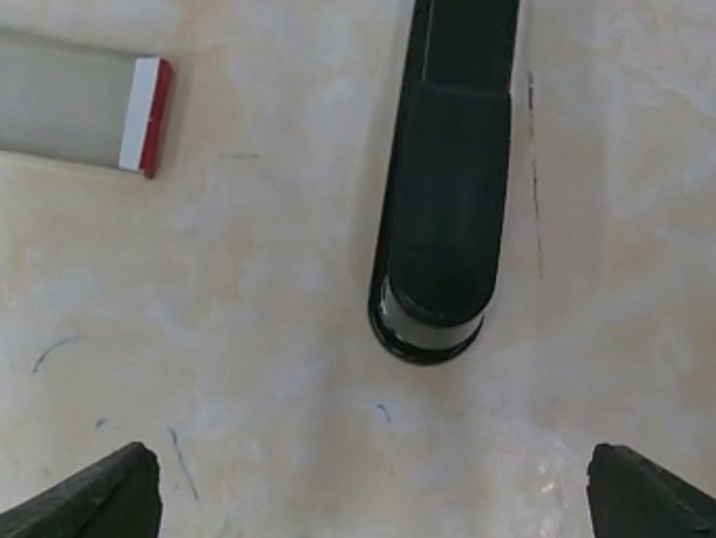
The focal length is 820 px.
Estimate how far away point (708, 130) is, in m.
0.265
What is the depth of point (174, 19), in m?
0.264
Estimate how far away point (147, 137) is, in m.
0.254
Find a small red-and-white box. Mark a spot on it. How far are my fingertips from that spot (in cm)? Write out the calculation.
Where the fingertips would meet: pixel (379, 459), depth ≈ 14.9 cm
Small red-and-white box: pixel (30, 95), depth ≈ 26.2 cm
Ahead = object depth - fingertip depth = 26.2 - 14.9 = 11.3 cm
Right of the fingertips ≈ -11.5 cm
Down from the fingertips ≈ -10.1 cm
Total distance = √(ahead² + right² + down²) = √(11.3² + (-11.5)² + (-10.1)²) = 19.0 cm
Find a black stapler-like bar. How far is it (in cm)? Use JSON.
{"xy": [438, 241], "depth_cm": 20.4}
